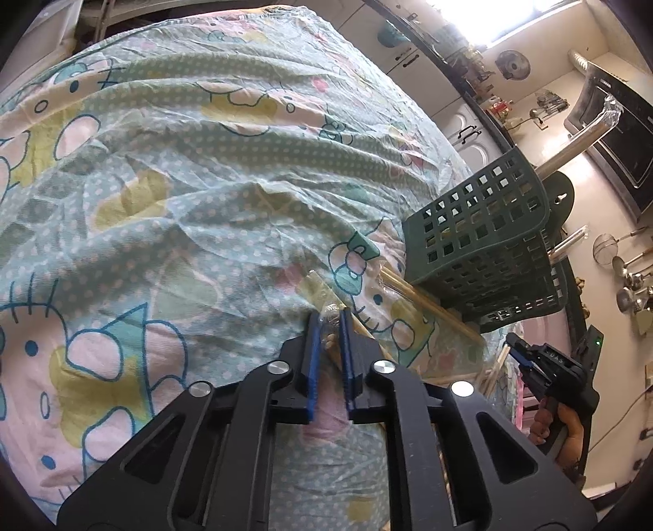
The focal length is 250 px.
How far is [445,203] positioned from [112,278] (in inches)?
8.36

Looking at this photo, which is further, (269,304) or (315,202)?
(315,202)

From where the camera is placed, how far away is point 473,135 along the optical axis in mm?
976

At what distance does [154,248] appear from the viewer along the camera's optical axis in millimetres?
81

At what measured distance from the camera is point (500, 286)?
168 millimetres

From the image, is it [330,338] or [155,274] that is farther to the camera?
[330,338]

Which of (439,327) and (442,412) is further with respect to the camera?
(439,327)

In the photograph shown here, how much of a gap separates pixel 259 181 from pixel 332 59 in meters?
0.288

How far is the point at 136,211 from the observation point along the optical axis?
3.13 inches

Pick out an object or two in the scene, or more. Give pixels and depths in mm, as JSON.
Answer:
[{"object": "dark green slotted basket", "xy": [481, 244], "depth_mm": 138}]

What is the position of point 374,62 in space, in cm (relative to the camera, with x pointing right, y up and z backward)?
(28.5, 116.2, -112.6)

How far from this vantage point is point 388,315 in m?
0.152

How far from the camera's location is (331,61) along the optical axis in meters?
0.267

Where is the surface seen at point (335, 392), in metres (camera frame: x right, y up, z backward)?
(0.005, -0.064, -0.111)

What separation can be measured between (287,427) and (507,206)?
17.5 cm

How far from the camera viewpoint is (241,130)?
12.4 centimetres

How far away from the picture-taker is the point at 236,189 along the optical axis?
0.374 ft
